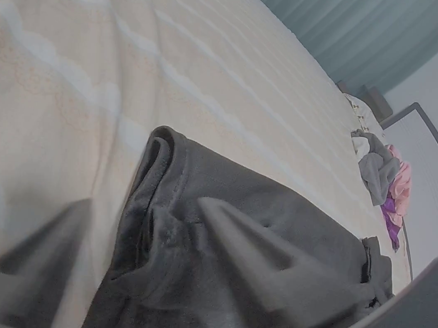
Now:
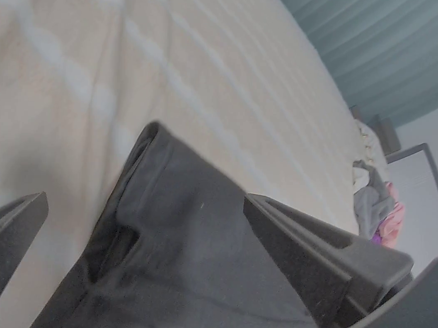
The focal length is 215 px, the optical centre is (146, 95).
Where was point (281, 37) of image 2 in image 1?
[260, 24]
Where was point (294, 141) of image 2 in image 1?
[294, 118]
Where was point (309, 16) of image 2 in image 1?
[282, 2]
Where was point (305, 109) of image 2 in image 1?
[296, 88]
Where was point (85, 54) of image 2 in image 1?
[79, 53]
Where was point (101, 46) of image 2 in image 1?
[93, 44]
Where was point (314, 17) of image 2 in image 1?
[287, 2]
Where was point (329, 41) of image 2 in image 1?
[305, 23]
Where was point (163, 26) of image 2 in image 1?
[150, 22]
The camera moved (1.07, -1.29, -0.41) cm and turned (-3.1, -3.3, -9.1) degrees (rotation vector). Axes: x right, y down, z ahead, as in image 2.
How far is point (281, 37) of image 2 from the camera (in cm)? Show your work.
Same point in image 1: (260, 24)
Lens distortion: too large to triangulate
Estimated depth ≈ 51.6 cm
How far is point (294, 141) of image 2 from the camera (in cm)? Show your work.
Same point in image 1: (294, 118)
Lens distortion: too large to triangulate
Estimated depth ≈ 28.3 cm
